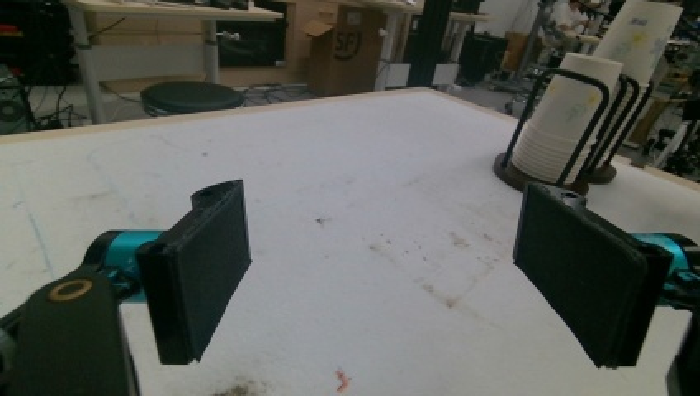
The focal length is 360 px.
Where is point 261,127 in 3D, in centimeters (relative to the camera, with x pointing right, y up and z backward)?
(-11.1, 8.8, -44.8)

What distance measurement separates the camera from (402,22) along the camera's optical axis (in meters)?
2.32

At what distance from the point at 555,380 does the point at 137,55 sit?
2129 millimetres

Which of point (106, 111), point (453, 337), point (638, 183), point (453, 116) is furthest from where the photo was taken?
point (106, 111)

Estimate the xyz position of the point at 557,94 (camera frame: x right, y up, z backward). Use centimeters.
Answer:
(21.9, 10.9, -37.6)

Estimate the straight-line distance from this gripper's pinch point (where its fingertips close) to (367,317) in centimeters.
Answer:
12.4

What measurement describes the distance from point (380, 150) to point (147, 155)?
25.3cm

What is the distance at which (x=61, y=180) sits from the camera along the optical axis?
29.2 cm

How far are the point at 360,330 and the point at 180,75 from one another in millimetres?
2091

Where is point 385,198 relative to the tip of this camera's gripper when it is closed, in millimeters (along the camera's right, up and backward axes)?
(24, 7, -231)

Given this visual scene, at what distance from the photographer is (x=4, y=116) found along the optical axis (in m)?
1.28

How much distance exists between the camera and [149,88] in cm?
112.8

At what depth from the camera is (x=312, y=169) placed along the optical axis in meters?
0.37

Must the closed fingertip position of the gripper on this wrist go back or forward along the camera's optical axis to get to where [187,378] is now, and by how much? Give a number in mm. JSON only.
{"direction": "forward", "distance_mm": 57}

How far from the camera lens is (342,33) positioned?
8.149 feet

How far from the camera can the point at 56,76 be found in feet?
5.35

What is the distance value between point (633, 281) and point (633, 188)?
1.660 feet

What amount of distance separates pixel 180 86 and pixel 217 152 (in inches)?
38.57

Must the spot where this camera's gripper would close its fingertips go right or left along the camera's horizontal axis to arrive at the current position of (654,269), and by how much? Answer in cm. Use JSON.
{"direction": "right", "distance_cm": 4.5}

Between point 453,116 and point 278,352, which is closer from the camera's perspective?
point 278,352

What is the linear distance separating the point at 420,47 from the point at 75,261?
58.40 inches

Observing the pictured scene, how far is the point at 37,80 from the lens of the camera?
5.212 ft

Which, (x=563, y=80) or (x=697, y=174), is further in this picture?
(x=697, y=174)

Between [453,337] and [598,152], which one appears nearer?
[453,337]

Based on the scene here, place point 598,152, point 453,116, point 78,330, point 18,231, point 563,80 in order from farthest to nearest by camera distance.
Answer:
point 453,116, point 598,152, point 563,80, point 18,231, point 78,330

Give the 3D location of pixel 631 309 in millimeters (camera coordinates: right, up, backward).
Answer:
(53, -21, -66)

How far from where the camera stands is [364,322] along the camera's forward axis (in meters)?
0.21
